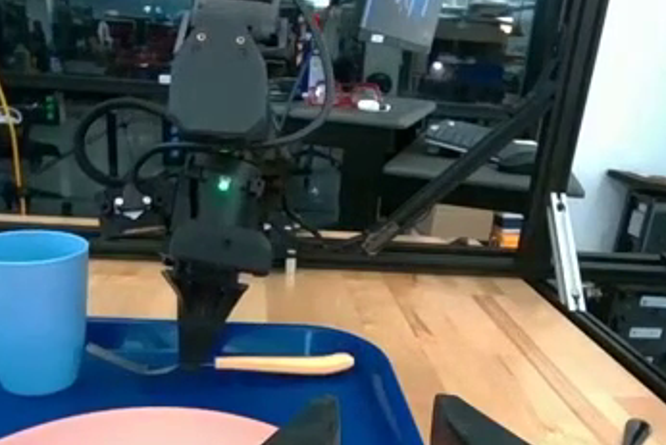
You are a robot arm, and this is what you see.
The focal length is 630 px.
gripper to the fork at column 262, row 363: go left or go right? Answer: The side of the gripper that the fork at column 262, row 363 is on is the left.
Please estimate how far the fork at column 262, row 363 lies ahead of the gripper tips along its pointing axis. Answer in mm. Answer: Looking down the gripper's axis, the fingertips are behind the fork at column 262, row 363 by 359 mm.
